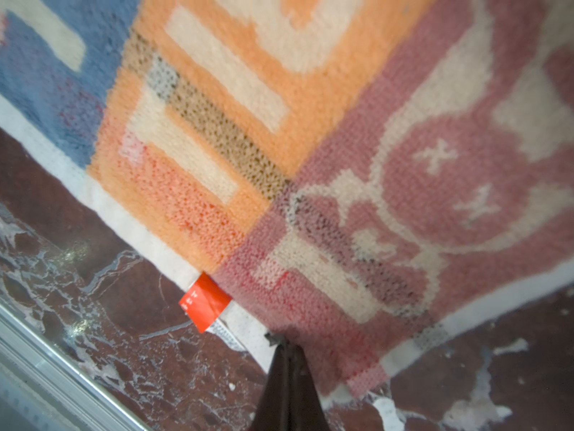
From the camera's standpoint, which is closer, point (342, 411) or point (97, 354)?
point (342, 411)

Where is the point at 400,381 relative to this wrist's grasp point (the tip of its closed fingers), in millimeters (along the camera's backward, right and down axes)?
(-5, 48, 13)

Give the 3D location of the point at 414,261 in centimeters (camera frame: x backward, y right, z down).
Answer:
(-7.4, 3.9, 1.3)

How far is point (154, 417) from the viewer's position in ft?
0.537

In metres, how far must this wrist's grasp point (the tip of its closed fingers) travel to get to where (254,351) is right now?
0.018

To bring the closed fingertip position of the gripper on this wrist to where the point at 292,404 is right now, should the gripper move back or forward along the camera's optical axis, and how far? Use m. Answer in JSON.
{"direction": "back", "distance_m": 0.028}

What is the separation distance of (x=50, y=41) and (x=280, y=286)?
10.7 cm

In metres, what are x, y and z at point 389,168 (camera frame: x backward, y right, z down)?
(-0.065, 0.027, -0.012)

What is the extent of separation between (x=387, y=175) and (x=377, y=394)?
92 mm

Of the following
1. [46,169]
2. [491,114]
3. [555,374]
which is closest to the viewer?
[491,114]

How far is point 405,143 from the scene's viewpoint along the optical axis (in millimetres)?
62

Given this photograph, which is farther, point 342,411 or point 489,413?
point 342,411

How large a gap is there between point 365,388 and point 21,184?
0.185 meters

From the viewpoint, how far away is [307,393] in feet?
0.224

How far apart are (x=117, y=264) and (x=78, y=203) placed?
0.032 meters

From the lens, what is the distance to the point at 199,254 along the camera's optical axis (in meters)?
0.092

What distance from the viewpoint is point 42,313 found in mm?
157

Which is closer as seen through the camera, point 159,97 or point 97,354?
point 159,97

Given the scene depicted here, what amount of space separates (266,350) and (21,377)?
0.240 meters

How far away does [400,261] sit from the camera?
7.5 centimetres

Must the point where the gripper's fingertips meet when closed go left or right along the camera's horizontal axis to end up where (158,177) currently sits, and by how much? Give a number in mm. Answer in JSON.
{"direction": "left", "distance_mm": 43}

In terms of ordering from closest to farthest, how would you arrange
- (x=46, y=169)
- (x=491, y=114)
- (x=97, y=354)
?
1. (x=491, y=114)
2. (x=46, y=169)
3. (x=97, y=354)

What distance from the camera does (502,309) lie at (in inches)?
2.97

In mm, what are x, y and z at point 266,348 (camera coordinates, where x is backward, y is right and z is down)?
(-103, -9, 53)

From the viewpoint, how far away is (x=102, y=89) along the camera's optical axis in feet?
0.257

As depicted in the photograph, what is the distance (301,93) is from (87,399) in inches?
9.87

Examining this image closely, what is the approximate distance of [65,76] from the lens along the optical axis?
0.264 ft
